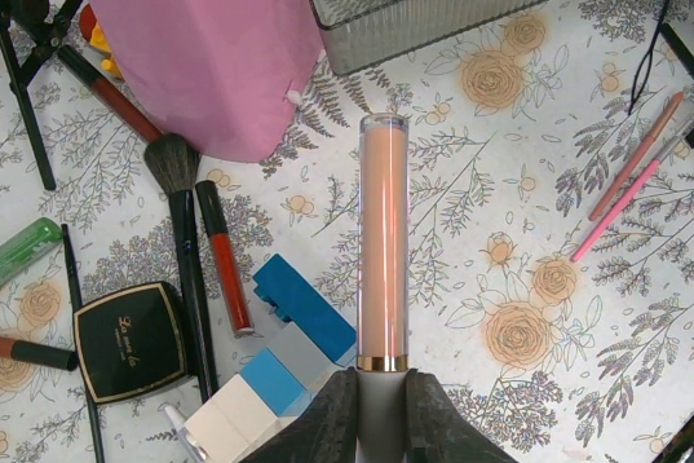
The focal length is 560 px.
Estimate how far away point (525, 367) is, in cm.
33.8
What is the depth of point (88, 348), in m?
0.336
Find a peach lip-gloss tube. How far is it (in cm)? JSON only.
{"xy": [383, 232], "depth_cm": 14.3}
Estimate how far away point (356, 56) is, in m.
0.311
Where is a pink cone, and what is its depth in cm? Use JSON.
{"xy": [215, 64], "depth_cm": 28.7}
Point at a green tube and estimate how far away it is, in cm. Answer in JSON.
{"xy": [7, 258], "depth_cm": 35.0}
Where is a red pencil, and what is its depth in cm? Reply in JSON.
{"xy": [224, 264], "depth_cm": 34.8}
